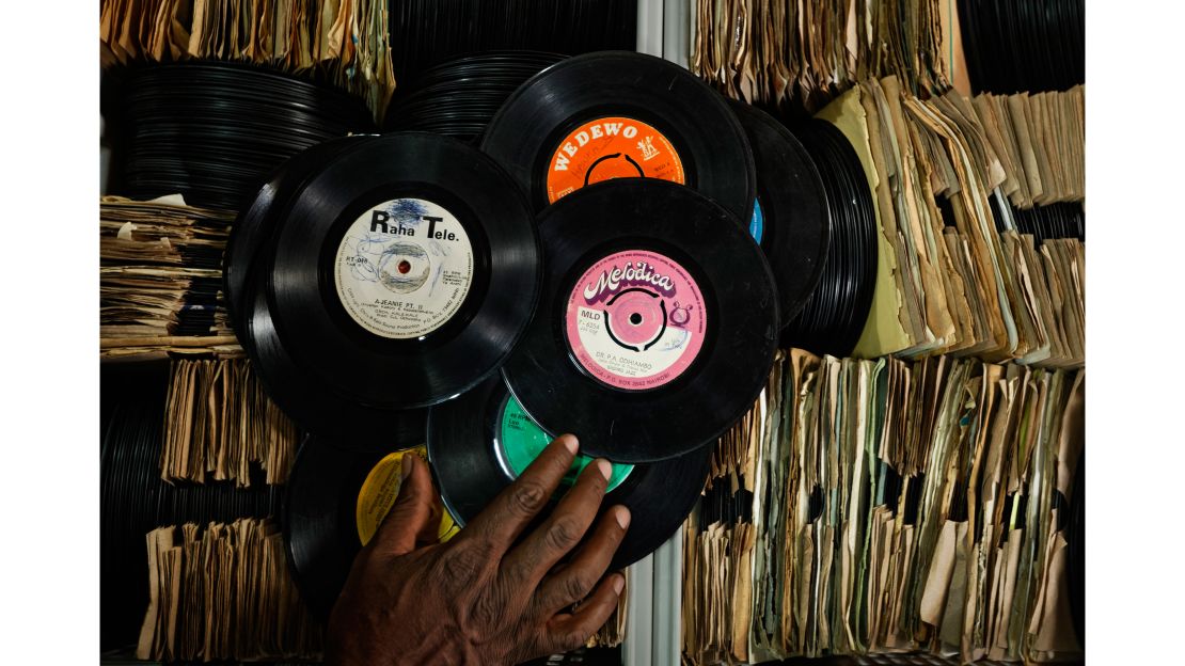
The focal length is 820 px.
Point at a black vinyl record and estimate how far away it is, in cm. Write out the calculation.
Pixel: (392, 285)
Edges: (288, 412), (494, 163)
Apparent size = √((494 − 288)² + (412 − 163)²) = 323 px
Real size ≈ 20.1 cm
Depth = focal length × real size / apparent size = 820 × 20.1 / 323 = 51.0 cm
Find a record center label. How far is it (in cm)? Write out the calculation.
Pixel: (611, 156)
Edges: (549, 163), (674, 147)
Apparent size = √((674 − 549)² + (163 − 147)²) = 126 px
Real size ≈ 8.4 cm
Depth = focal length × real size / apparent size = 820 × 8.4 / 126 = 54.7 cm
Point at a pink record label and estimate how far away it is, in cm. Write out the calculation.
Pixel: (635, 320)
Edges: (568, 334), (702, 306)
Apparent size = √((702 − 568)² + (334 − 306)²) = 137 px
Real size ≈ 8.8 cm
Depth = focal length × real size / apparent size = 820 × 8.8 / 137 = 52.7 cm
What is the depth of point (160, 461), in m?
0.57
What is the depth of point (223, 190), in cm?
56.0
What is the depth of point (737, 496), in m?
0.58
